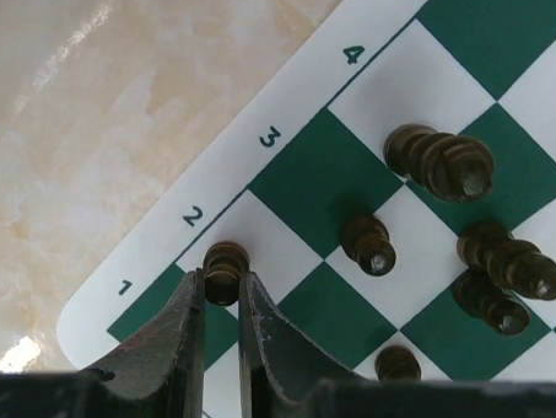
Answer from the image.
At what distance from the camera does the spot at pixel x=257, y=263 appear?
0.17 meters
Is the spot at pixel x=313, y=355 nearer the camera than the spot at pixel x=489, y=319 is?
Yes
How far does the camera sit from the spot at pixel x=97, y=193?
0.16 meters
Are the camera and the spot at pixel x=4, y=177 separated by more than 0.12 meters?
Yes
What distance is the spot at pixel x=150, y=332 from the camera at?
0.09 meters
is the camera less than 0.3 meters away from the spot at pixel x=314, y=38
Yes
